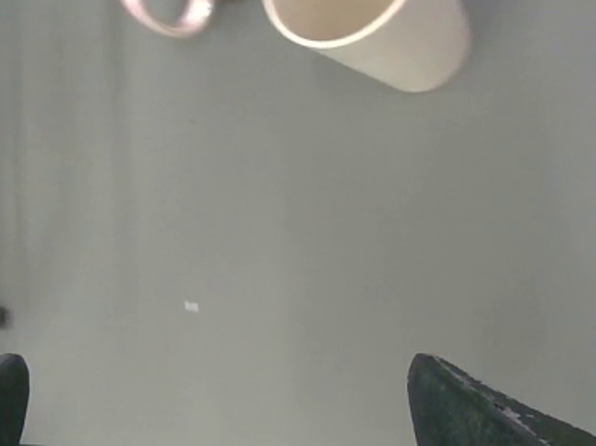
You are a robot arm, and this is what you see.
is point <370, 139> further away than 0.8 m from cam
no
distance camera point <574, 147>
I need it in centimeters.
38.5 cm
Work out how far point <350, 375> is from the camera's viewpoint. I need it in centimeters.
43.3 cm
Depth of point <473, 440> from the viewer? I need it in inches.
4.4 in
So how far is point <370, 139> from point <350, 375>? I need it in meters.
0.161 m
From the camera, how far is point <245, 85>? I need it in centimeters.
50.4 cm
